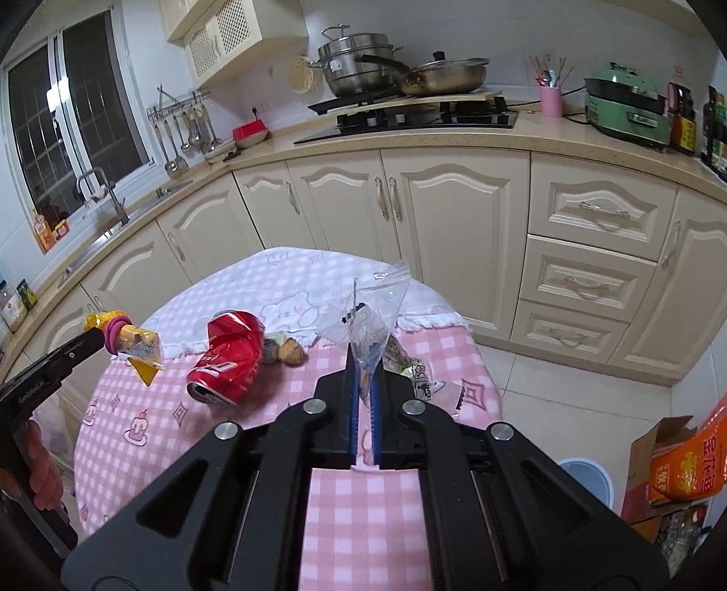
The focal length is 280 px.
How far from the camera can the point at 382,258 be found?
1009 millimetres

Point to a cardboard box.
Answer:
(642,467)

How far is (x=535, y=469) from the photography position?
0.053m

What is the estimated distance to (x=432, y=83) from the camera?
0.645 m

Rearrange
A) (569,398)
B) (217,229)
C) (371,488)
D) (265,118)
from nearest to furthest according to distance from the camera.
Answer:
(371,488) < (569,398) < (217,229) < (265,118)

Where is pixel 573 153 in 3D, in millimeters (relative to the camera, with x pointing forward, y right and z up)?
(433, 459, 300)

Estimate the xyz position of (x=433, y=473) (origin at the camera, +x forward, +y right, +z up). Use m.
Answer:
(0.056, 0.016, -0.042)

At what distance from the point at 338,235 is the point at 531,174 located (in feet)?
2.335

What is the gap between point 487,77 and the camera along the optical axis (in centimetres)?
78.9

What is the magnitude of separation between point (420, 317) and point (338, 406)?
0.691 feet

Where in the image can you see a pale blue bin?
(587, 479)

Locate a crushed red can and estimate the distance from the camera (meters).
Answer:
[229, 356], 0.242 meters

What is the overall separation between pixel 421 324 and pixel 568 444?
85.8 cm

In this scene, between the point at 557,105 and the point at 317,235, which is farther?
the point at 317,235

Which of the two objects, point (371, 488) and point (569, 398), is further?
point (569, 398)

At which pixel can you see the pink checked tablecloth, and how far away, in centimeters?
(146,424), 24.2 centimeters

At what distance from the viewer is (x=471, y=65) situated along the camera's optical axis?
59.2cm

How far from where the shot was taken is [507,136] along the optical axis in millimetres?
503

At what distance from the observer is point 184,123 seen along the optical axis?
126.6 cm

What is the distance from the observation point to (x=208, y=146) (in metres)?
1.455

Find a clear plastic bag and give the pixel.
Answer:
(375, 305)

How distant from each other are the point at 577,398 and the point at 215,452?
110.8cm
